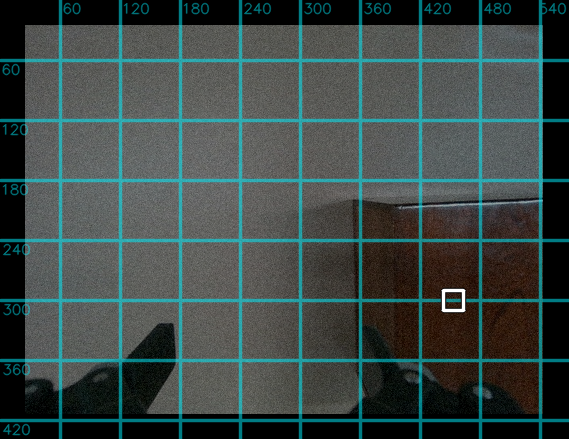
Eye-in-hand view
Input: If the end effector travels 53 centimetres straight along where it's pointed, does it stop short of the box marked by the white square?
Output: nope
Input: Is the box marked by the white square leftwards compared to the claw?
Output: nope
